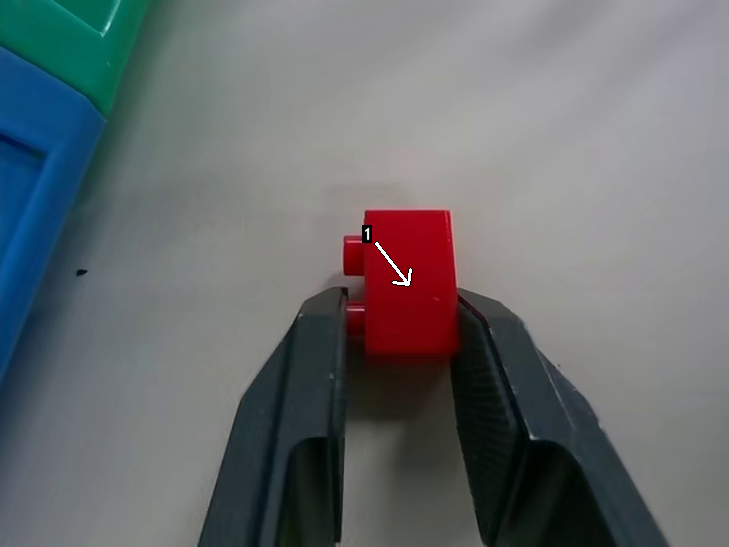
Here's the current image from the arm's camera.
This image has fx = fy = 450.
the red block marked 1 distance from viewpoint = 3.5 inches.
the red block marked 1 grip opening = 0.7 inches.
